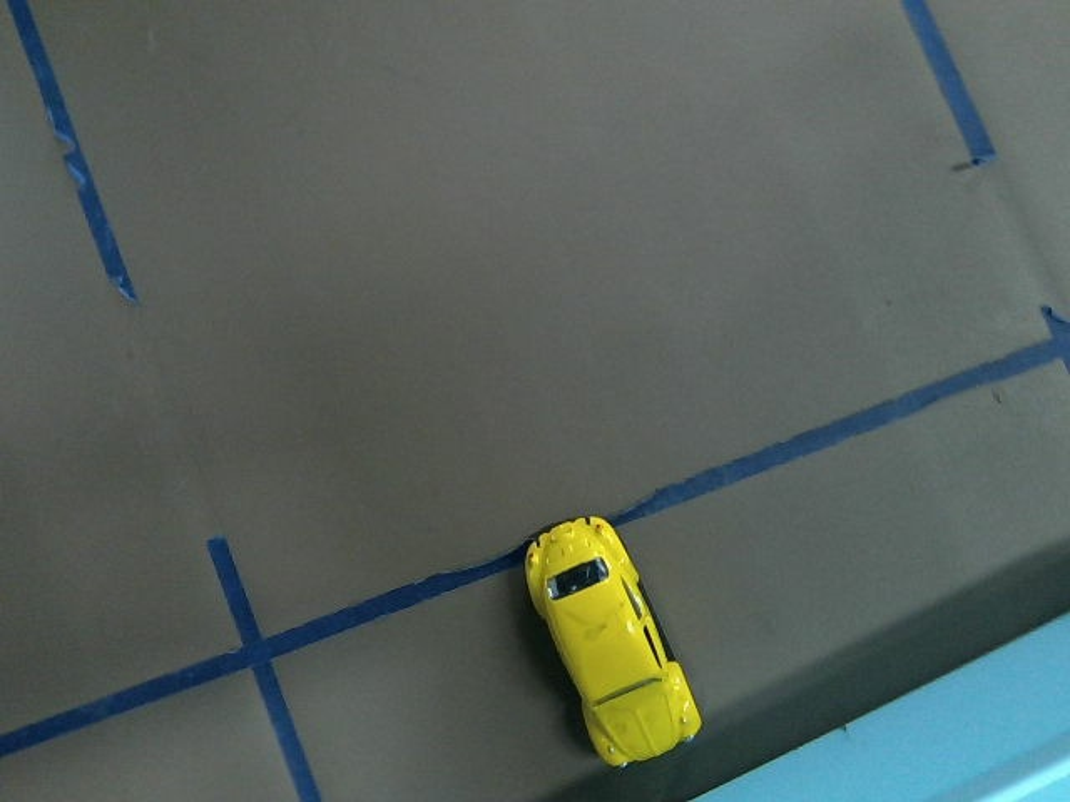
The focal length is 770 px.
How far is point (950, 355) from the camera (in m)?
0.344
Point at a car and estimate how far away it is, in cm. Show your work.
Pixel: (641, 710)
Endpoints: (559, 523), (657, 754)
Size in pixels = √((657 − 559)² + (754 − 523)²) = 251 px
True size ≈ 10.5 cm
Distance from the camera = focal length × true size / size in pixels = 770 × 10.5 / 251 = 32.2 cm
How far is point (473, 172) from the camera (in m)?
0.364
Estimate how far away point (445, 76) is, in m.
0.366
